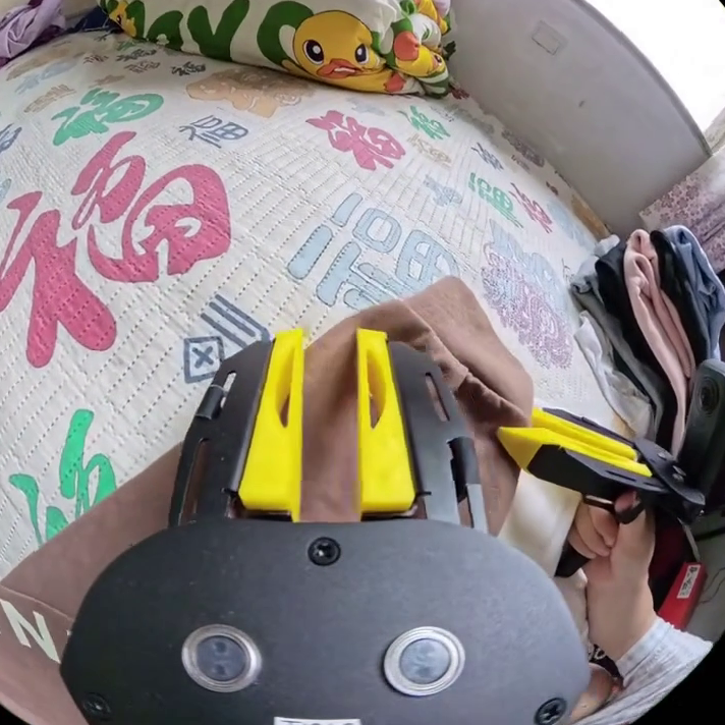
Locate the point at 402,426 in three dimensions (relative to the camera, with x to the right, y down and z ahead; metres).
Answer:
(0.012, 0.019, 0.084)

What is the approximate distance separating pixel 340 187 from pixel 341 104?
8.33 inches

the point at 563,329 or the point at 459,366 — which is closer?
the point at 459,366

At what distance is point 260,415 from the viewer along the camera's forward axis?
82 millimetres

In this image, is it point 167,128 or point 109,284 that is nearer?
point 109,284

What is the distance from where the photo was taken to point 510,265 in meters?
0.289

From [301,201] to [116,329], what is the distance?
0.541 feet

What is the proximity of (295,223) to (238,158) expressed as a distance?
0.093m

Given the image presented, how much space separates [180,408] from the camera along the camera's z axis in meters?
0.126

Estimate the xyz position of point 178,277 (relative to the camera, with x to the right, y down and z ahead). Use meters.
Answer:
(-0.111, -0.049, 0.144)

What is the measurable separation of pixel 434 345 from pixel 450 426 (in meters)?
0.084

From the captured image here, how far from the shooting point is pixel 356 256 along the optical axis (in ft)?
0.663

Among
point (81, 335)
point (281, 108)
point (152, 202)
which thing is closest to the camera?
point (81, 335)

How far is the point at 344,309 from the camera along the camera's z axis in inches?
7.19

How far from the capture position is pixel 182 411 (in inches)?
4.95

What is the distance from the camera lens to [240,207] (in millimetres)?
176

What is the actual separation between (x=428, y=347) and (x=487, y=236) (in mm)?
212

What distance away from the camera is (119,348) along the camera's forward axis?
0.119 m

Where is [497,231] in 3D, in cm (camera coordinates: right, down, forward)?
(16.9, -15.4, 30.7)

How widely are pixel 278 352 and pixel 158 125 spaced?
0.942 ft

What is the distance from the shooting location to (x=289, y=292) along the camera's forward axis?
0.171 metres

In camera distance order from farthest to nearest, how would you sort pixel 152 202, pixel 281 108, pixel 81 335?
pixel 281 108 > pixel 152 202 > pixel 81 335
